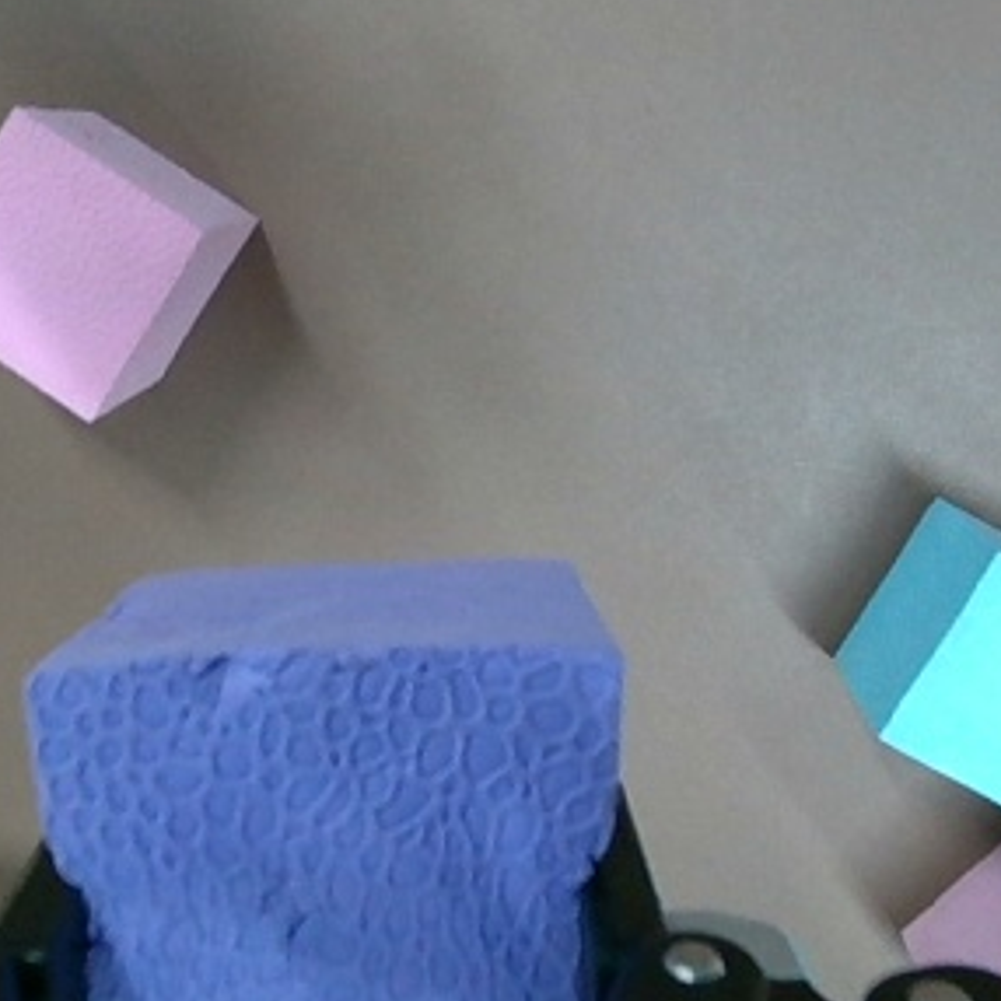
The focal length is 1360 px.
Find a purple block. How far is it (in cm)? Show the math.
Position in the image: (334, 782)
Opposite edges: (61, 867), (593, 867)
Size in pixels = 593 − 61 = 532 px
Real size ≈ 5.2 cm
Distance = focal length × real size ÷ size in pixels = 1360 × 5.2 ÷ 532 = 13.3 cm
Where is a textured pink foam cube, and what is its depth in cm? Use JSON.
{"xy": [85, 250], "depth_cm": 35.0}
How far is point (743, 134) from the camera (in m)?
0.39
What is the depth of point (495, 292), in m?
0.41
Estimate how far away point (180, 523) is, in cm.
42.3
